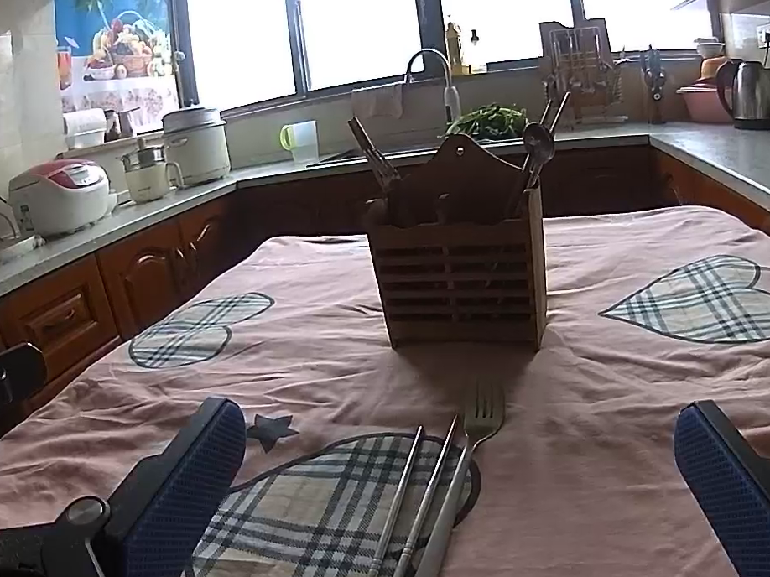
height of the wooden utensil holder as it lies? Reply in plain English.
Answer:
I'd say 0.103 m.
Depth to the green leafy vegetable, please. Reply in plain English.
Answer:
The green leafy vegetable sits about 1.796 m away.
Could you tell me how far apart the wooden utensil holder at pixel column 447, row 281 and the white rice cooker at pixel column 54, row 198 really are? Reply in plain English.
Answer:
Around 1.319 m.
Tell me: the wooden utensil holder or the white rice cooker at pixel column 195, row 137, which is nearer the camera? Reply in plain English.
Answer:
Should be the wooden utensil holder.
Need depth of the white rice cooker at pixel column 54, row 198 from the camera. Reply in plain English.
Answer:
It's about 1.124 m away.
